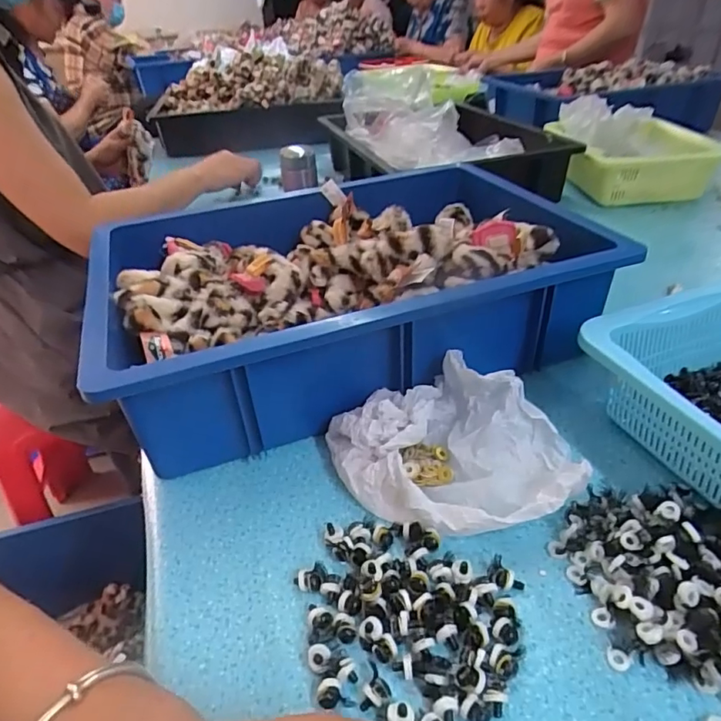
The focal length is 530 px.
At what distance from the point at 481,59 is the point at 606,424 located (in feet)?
8.526

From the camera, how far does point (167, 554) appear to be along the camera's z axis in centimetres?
35.9

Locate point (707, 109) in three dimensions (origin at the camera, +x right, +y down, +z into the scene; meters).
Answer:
(0.843, -0.609, 1.289)

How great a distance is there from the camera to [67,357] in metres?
0.840

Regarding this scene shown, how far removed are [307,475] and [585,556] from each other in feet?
0.659

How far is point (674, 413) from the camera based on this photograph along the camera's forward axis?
360 mm

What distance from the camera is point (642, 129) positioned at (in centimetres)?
106.5

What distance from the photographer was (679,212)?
87.2 cm

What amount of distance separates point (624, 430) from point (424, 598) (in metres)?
0.227

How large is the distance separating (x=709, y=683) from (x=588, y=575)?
7.5 centimetres

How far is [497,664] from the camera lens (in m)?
0.285

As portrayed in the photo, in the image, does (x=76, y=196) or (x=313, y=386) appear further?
(x=76, y=196)

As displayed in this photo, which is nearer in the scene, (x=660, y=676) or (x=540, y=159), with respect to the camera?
(x=660, y=676)

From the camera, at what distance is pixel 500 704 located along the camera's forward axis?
269mm

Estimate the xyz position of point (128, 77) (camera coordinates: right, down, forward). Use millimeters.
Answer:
(-973, -1186, 2221)

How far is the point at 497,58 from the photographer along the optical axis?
95.96 inches

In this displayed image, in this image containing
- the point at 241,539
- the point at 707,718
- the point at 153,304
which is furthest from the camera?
the point at 153,304

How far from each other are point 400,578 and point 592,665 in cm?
11.3

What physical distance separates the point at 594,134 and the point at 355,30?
1445 mm

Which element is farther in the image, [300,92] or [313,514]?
[300,92]

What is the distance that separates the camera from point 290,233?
2.112 feet

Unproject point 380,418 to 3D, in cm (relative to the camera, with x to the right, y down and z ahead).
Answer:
(1.4, 4.2, 38.5)

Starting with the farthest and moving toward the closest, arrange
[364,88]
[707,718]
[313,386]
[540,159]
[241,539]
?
[364,88] > [540,159] > [313,386] > [241,539] > [707,718]
